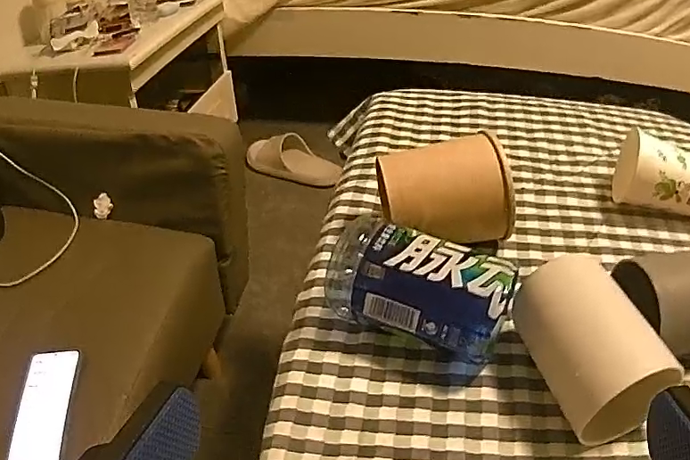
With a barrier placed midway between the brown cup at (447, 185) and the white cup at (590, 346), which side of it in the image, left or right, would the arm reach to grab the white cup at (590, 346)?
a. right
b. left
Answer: a
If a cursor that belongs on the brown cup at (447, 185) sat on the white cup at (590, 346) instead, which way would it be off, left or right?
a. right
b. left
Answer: a
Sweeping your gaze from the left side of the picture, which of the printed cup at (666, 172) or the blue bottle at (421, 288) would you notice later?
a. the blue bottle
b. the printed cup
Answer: b
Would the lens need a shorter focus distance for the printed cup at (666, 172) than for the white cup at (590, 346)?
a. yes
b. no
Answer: b
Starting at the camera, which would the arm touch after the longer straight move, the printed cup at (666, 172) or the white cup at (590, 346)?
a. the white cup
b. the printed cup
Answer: b
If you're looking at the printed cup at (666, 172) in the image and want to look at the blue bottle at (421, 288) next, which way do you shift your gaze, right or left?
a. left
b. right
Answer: a
